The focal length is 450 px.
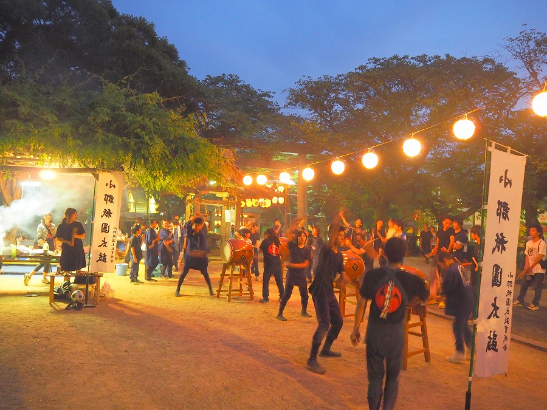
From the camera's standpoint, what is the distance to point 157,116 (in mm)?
9672

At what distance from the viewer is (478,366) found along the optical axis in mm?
4672

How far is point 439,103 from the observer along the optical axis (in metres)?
19.6

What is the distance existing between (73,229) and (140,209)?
1766 cm

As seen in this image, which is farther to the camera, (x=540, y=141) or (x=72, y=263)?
(x=540, y=141)

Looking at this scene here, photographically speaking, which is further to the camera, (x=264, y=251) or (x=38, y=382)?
(x=264, y=251)

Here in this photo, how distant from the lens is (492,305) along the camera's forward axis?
186 inches

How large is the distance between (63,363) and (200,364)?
163 cm

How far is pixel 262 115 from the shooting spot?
74.7 ft

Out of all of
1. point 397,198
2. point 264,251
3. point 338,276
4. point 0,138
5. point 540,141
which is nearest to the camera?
point 338,276

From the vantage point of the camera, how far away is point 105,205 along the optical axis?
9344mm

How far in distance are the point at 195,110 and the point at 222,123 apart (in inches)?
85.0

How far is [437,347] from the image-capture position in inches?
275

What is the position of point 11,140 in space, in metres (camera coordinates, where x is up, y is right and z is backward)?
(1.18, -4.79, -8.29)

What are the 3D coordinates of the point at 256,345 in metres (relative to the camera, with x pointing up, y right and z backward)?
(-2.06, -0.24, -6.61)

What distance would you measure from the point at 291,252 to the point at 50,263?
653cm

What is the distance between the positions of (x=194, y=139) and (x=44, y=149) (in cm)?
292

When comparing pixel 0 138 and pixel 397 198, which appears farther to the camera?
pixel 397 198

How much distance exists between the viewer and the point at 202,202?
20047 mm

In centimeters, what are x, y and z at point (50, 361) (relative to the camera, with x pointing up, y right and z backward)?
(-190, -272, -552)

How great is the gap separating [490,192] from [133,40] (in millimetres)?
11503

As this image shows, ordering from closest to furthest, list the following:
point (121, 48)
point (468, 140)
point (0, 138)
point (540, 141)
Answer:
1. point (0, 138)
2. point (121, 48)
3. point (540, 141)
4. point (468, 140)

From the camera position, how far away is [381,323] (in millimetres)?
3871
